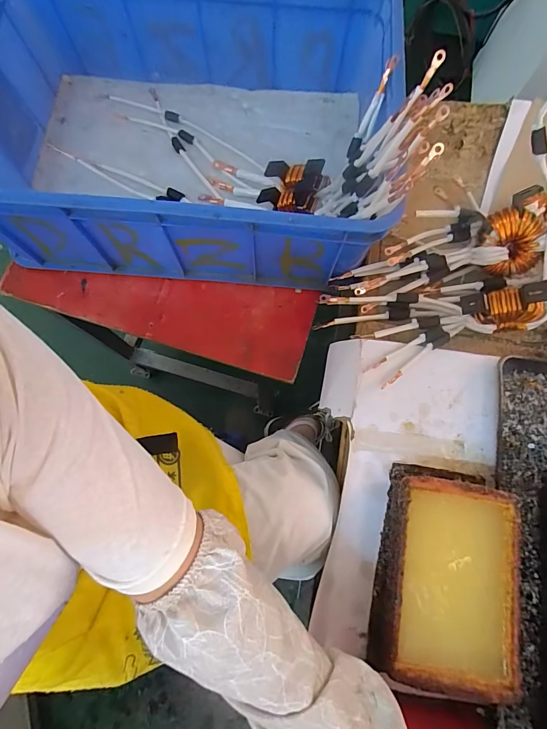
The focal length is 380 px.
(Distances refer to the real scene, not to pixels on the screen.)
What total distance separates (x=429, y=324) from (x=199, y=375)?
2.239 ft

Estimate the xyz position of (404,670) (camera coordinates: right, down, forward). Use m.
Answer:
(0.132, 0.306, 0.390)

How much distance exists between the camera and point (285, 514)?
42.5 cm

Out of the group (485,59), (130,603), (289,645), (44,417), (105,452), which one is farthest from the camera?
(485,59)

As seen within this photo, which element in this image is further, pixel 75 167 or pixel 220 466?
pixel 75 167

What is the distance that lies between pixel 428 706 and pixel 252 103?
93.2 cm

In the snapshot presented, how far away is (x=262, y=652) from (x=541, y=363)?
500mm

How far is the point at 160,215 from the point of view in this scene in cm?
44.5

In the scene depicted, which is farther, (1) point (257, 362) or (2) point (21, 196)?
(1) point (257, 362)

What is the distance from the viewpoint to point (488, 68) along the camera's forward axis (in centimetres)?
136.4

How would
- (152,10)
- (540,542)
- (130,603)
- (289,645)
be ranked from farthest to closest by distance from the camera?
(152,10)
(540,542)
(130,603)
(289,645)

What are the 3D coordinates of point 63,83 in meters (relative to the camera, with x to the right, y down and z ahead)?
(-0.397, -0.538, 0.697)

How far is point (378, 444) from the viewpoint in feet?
1.64

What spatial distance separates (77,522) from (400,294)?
0.48 meters

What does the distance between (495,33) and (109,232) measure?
1.60 metres

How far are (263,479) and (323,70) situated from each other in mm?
736

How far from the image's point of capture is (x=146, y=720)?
1111 mm

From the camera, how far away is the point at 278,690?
0.907ft

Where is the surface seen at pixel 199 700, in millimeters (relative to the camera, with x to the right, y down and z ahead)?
(-212, 962, 1123)

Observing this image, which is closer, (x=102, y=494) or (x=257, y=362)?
(x=102, y=494)

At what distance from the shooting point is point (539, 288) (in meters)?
0.46

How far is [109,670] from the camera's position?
16.01 inches

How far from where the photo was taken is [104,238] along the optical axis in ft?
1.77
